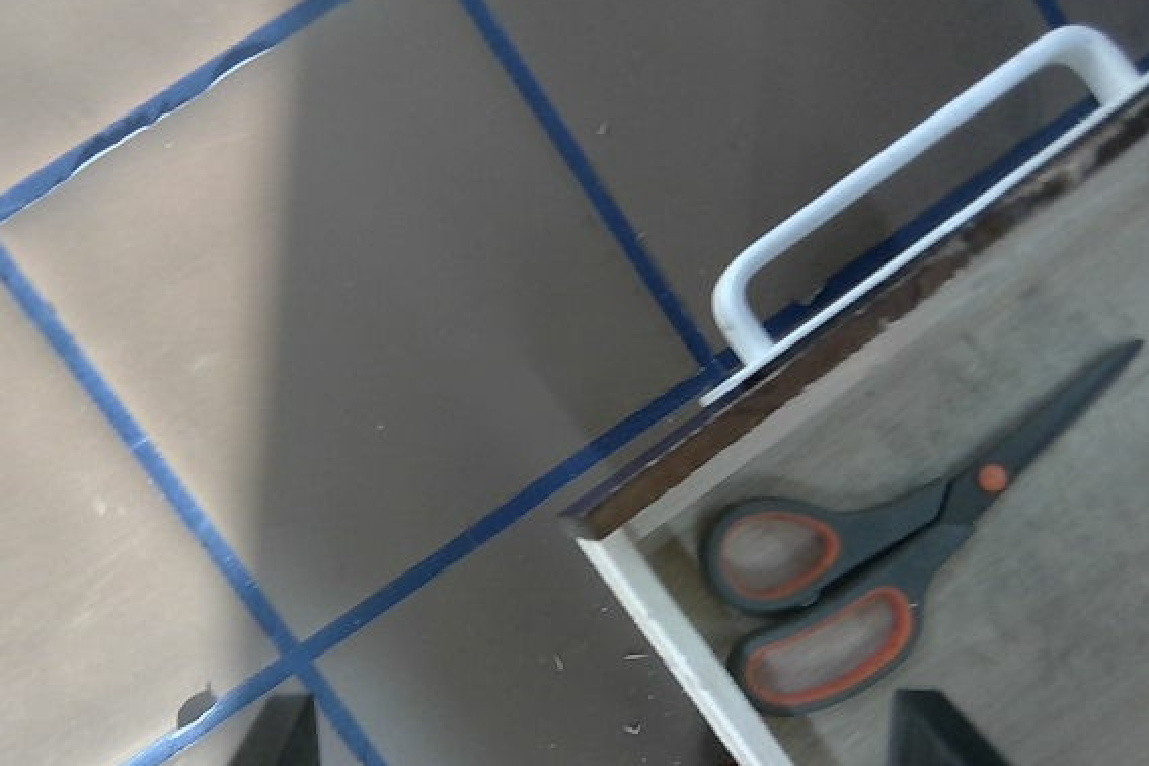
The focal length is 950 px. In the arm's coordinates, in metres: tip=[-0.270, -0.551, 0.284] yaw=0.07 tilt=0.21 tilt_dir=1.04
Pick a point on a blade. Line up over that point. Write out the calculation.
Blade: pixel (993, 469)
Spot straight below the gripper: (501, 537)
Offset right in the picture ≈ 0.168 m
Offset up in the picture ≈ 0.032 m
Picture right, in the arm's axes = (cos(yaw), sin(yaw)) = (cos(0.07), sin(0.07)) = (0.998, 0.070)
Picture up, in the arm's axes = (-sin(yaw), cos(yaw)) = (-0.070, 0.998)
Move = offset right * picture right + offset up * picture up = 0.168 * (0.998, 0.070) + 0.032 * (-0.070, 0.998) = (0.165, 0.044) m
Target = tip + move = (-0.270, -0.551) + (0.165, 0.044) = (-0.105, -0.507) m
Distance to move = sqrt(0.165^2 + 0.044^2) = 0.171 m
Already lined up (within 0.02 m)? 0.171 >= 0.02, so no
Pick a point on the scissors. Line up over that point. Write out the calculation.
Scissors: pixel (858, 570)
Spot straight below the gripper: (501, 537)
Offset right in the picture ≈ 0.117 m
Offset up in the picture ≈ -0.002 m
Picture right, in the arm's axes = (cos(yaw), sin(yaw)) = (cos(0.07), sin(0.07)) = (0.998, 0.070)
Picture up, in the arm's axes = (-sin(yaw), cos(yaw)) = (-0.070, 0.998)
Move = offset right * picture right + offset up * picture up = 0.117 * (0.998, 0.070) + (-0.002) * (-0.070, 0.998) = (0.117, 0.006) m
Target = tip + move = (-0.270, -0.551) + (0.117, 0.006) = (-0.153, -0.545) m
Distance to move = sqrt(0.117^2 + 0.006^2) = 0.117 m
Already lined up (within 0.02 m)? 0.117 >= 0.02, so no
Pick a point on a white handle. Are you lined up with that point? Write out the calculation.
White handle: pixel (1075, 47)
Spot straight below the gripper: (501, 537)
Offset right in the picture ≈ 0.184 m
Offset up in the picture ≈ 0.173 m
Picture right, in the arm's axes = (cos(yaw), sin(yaw)) = (cos(0.07), sin(0.07)) = (0.998, 0.070)
Picture up, in the arm's axes = (-sin(yaw), cos(yaw)) = (-0.070, 0.998)
Move = offset right * picture right + offset up * picture up = 0.184 * (0.998, 0.070) + 0.173 * (-0.070, 0.998) = (0.172, 0.186) m
Target = tip + move = (-0.270, -0.551) + (0.172, 0.186) = (-0.098, -0.365) m
Distance to move = sqrt(0.172^2 + 0.186^2) = 0.253 m
Lined up (within 0.02 m)? 0.253 >= 0.02, so no
